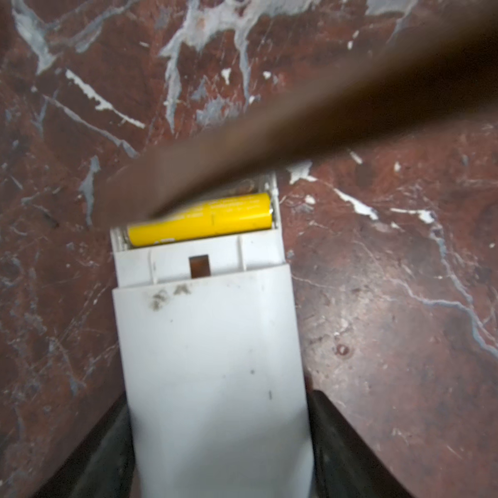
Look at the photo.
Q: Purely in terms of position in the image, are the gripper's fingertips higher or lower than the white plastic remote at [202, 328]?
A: lower
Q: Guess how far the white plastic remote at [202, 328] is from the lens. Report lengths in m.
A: 0.081
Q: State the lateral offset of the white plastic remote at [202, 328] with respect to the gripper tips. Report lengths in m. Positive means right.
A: -0.006
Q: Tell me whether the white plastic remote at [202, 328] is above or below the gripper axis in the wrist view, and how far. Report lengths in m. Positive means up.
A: 0.032
